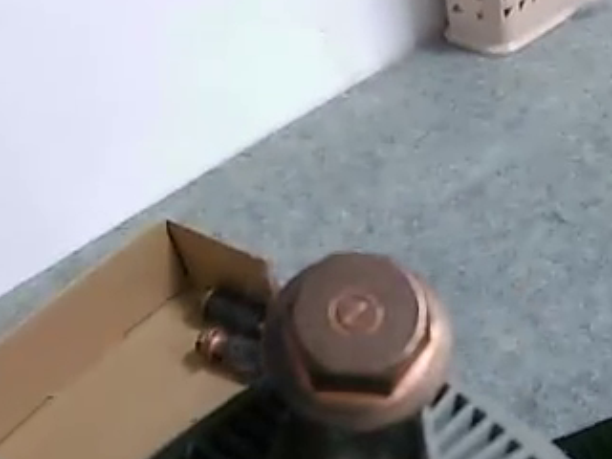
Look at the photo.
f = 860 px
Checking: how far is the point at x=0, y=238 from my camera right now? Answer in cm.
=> About 54.3 centimeters.
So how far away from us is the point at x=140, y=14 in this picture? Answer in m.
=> That's 0.546 meters.
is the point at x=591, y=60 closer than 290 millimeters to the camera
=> No
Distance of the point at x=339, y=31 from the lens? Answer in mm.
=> 652 millimeters from the camera.
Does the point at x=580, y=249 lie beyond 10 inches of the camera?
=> Yes
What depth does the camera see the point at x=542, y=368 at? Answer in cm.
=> Depth: 41.8 centimeters.
